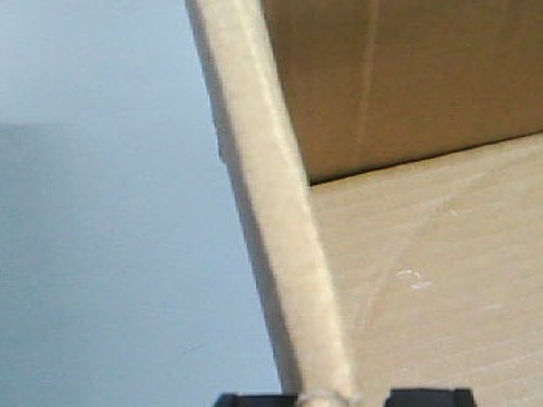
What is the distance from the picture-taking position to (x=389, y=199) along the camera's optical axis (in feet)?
1.131

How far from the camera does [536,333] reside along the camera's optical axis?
0.303 m

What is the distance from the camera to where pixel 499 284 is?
318 millimetres

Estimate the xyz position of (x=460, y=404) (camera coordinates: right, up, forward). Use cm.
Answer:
(2.5, -2.7, 10.1)

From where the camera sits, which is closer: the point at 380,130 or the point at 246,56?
the point at 246,56

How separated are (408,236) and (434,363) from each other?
0.062 m

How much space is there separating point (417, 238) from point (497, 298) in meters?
0.045

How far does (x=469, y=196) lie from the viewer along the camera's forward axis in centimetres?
34.0

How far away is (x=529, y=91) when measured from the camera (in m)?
0.329

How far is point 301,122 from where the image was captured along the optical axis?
0.313 meters

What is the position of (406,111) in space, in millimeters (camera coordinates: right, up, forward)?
(58, 39, 323)

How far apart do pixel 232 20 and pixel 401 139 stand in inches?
8.48

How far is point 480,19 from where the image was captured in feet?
0.940

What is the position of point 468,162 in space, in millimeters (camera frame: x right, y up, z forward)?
(90, 19, 345)

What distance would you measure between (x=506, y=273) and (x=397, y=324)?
0.052 metres

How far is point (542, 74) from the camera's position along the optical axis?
322mm

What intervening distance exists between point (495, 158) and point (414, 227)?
0.167ft

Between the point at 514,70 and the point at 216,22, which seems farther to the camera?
the point at 514,70

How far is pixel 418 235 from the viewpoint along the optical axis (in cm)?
33.8

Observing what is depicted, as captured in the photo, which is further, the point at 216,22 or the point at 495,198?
the point at 495,198

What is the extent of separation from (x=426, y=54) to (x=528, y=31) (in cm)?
4.2
